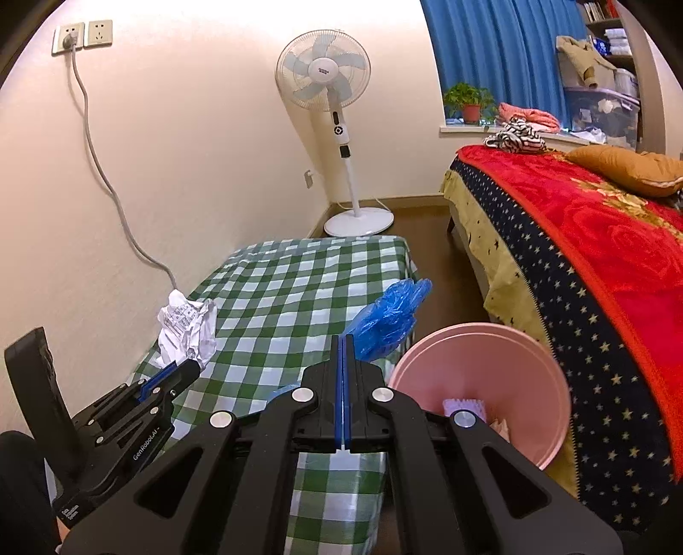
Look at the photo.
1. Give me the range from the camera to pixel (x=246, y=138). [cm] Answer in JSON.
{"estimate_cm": 78.8}
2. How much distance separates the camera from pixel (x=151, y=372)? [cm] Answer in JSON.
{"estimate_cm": 35.9}
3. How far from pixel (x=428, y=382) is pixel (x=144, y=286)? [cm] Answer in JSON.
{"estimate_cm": 57.1}
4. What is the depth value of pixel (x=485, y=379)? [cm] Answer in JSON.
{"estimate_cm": 37.6}
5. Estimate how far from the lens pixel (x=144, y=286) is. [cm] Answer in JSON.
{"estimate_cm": 43.4}
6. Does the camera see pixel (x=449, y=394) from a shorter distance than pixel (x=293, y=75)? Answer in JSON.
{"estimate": true}
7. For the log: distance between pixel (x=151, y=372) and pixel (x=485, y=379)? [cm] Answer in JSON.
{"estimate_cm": 58.9}
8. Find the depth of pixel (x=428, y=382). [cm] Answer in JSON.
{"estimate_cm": 37.9}
